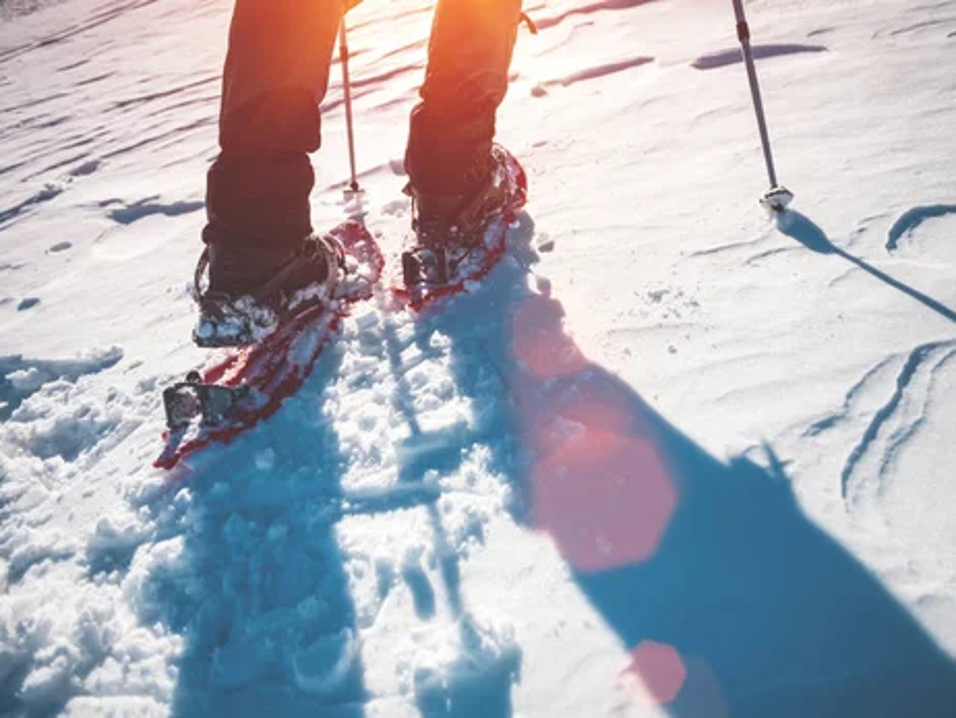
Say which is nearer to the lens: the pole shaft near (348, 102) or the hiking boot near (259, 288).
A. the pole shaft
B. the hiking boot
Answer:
B
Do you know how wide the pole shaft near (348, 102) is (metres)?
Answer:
0.016 m
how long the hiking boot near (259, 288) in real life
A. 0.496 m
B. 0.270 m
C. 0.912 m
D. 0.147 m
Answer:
B
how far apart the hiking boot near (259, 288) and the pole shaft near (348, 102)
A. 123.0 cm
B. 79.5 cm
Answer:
B
